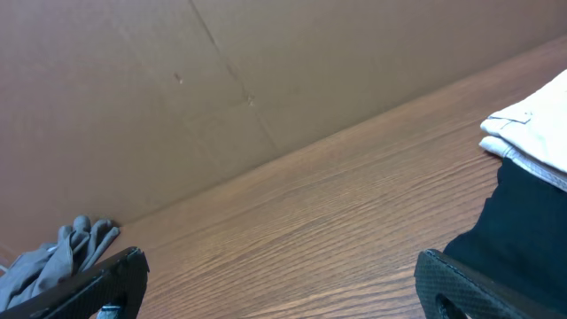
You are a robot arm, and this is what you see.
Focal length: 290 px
<question>Would a 5.9 centimeters advance of the TCP along its approach vector fall short of the black garment located at [512, 247]?
1) Yes
2) No</question>
<answer>1</answer>
<question>The black garment located at [512, 247], left or right of the fingertips, and how much?
1) left: 19.8 centimeters
2) right: 19.8 centimeters</question>
<answer>2</answer>
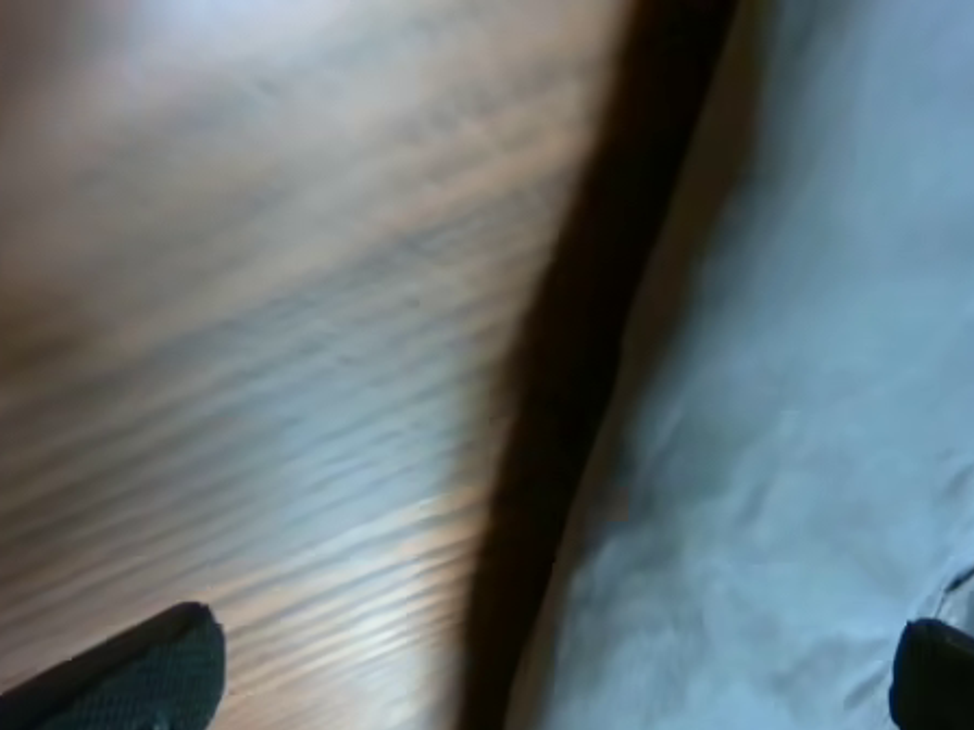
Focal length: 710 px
<question>Would a 3 centimeters advance of the TCP along its approach vector fall short of the grey cloth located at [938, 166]?
1) No
2) Yes</question>
<answer>2</answer>
<question>The grey cloth, left or right of the fingertips, and how much?
1) right: 7.4 centimeters
2) left: 7.4 centimeters</question>
<answer>1</answer>
